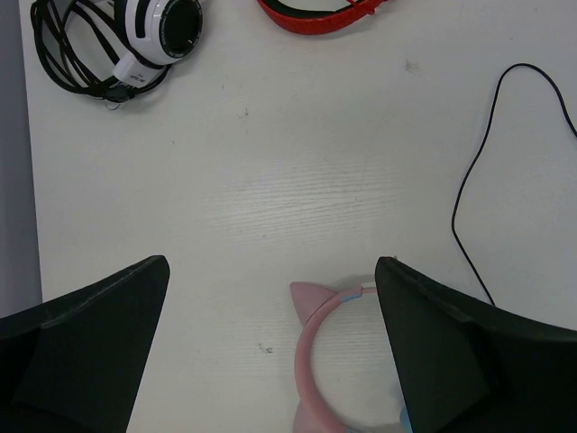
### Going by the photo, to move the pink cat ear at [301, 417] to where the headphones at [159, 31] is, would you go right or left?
left

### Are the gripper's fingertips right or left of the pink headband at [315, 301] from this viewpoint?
left

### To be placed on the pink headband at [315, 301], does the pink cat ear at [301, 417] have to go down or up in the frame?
up

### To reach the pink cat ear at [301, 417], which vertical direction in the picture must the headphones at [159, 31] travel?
down

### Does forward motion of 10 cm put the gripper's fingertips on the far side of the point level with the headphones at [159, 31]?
No.

